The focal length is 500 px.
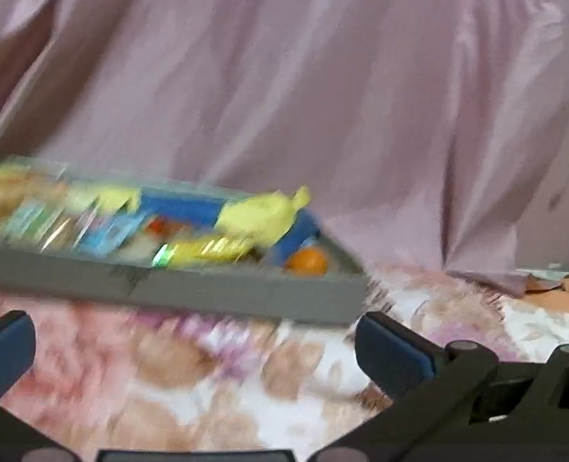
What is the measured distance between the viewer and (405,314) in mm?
388

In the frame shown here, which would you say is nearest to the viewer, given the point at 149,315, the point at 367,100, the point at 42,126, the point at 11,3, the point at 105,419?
the point at 105,419

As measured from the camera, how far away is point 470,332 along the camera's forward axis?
1.249 feet

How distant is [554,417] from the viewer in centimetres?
6.6

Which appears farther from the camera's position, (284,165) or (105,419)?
(284,165)

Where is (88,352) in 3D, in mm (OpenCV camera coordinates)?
(-125, 81, 303)

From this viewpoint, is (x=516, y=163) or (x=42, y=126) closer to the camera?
(x=42, y=126)

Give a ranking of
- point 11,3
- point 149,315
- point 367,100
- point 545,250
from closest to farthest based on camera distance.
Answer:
point 149,315
point 11,3
point 367,100
point 545,250

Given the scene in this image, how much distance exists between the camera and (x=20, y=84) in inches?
16.68

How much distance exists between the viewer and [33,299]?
0.302 metres

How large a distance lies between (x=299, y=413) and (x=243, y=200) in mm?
280

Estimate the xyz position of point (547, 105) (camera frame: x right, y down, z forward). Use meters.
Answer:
(0.371, -0.162, 0.613)

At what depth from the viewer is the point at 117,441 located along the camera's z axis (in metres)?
0.275

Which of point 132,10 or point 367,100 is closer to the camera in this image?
point 132,10

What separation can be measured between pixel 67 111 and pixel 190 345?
366mm

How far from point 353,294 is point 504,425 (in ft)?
0.905

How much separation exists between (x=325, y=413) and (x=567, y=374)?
0.273m

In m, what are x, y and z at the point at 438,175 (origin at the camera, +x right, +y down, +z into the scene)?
(0.223, -0.076, 0.695)

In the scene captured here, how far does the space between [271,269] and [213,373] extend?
7.9 centimetres

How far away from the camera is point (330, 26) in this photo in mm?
532

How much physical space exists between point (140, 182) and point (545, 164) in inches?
22.30

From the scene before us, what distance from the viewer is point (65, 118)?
21.18 inches

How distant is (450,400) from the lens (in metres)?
0.075
